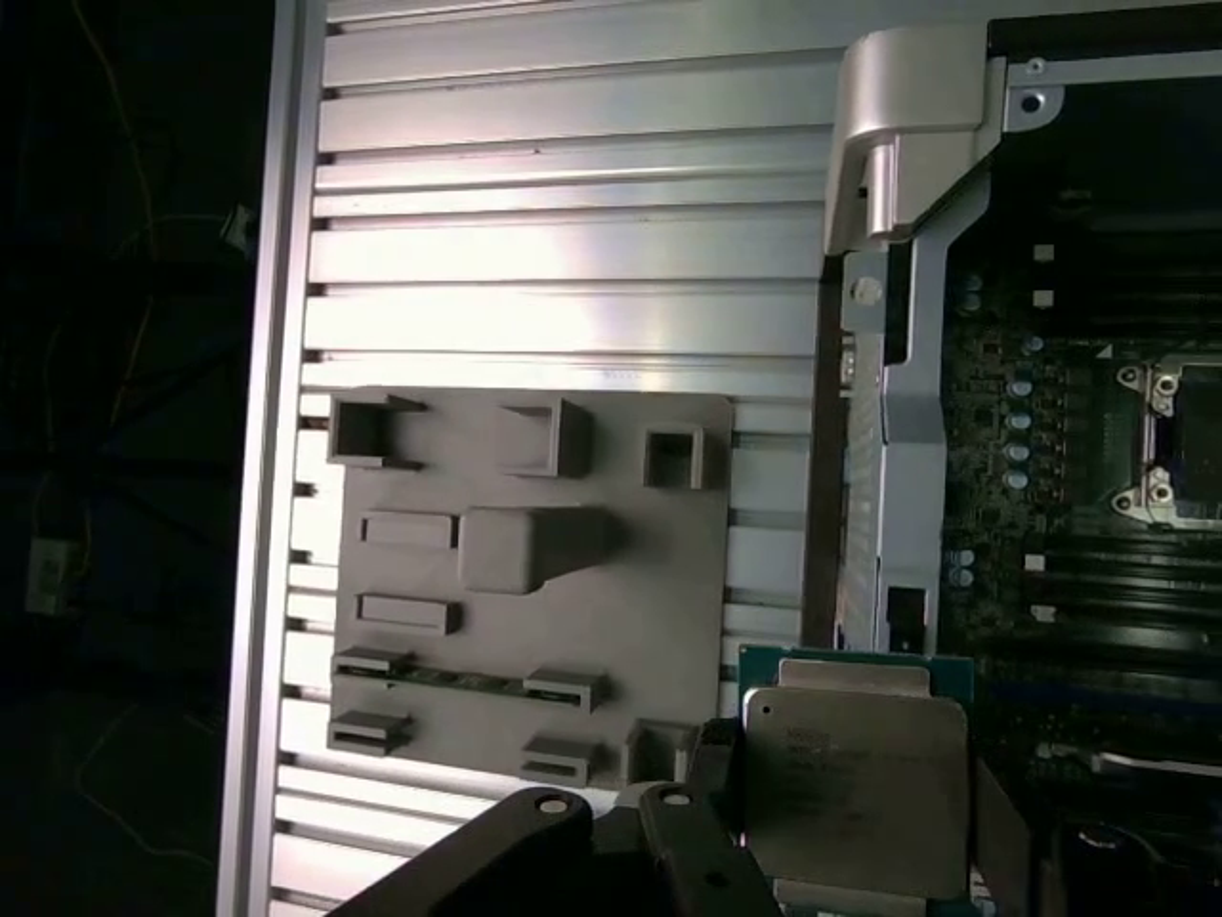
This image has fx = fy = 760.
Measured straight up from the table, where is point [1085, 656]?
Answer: 1.6 centimeters
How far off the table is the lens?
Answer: 38.1 centimeters
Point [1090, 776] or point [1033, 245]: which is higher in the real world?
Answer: Point [1090, 776]
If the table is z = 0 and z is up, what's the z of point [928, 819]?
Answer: 22.0 centimeters
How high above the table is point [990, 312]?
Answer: 1.7 centimeters
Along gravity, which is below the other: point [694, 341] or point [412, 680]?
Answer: Point [694, 341]
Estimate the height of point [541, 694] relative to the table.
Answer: 2.2 centimeters
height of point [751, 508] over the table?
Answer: 0.0 centimeters
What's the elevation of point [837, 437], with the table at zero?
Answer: 1.6 centimeters
